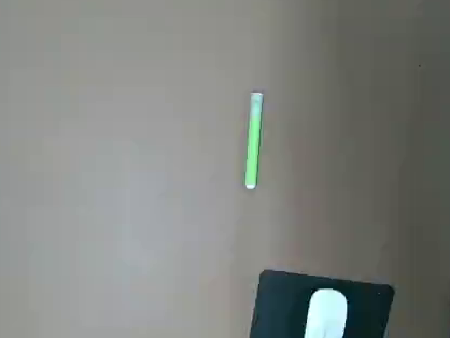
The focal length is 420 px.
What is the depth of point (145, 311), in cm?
64.6
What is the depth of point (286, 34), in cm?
56.0
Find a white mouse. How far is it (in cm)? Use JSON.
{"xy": [325, 327], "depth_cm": 64.1}
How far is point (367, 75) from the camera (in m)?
0.57
